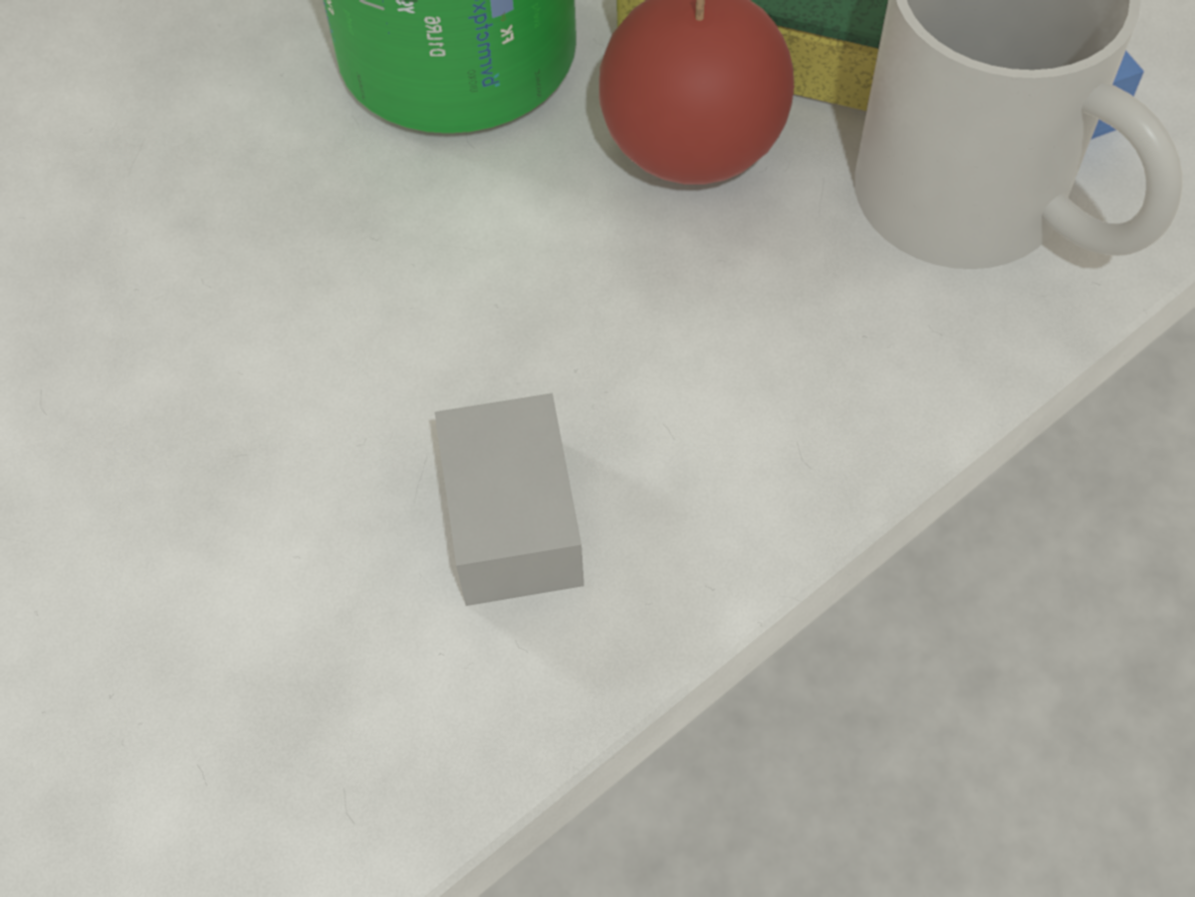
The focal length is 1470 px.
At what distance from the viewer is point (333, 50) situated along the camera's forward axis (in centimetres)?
54.0

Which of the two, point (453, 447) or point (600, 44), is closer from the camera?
point (453, 447)

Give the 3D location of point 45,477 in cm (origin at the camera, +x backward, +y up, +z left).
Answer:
(-45.0, -0.9, 16.9)

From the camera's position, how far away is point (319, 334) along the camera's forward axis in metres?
0.475

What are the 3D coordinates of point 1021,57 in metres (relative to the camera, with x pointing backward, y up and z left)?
(-0.486, 0.129, -0.140)

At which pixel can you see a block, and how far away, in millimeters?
[509, 499], 412 millimeters

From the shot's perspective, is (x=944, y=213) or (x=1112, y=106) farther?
(x=944, y=213)

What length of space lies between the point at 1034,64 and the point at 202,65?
294 millimetres

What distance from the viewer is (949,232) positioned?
1.540ft

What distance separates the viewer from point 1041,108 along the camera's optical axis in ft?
1.376

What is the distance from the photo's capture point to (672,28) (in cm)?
46.0

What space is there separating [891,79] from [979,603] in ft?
3.033

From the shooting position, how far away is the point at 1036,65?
1.590 ft

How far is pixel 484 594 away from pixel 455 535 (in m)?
0.024

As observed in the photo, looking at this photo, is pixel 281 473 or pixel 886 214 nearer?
pixel 281 473

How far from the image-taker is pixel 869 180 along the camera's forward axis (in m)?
0.482

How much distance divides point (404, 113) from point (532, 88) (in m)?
0.045

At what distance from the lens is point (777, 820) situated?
1.203 metres
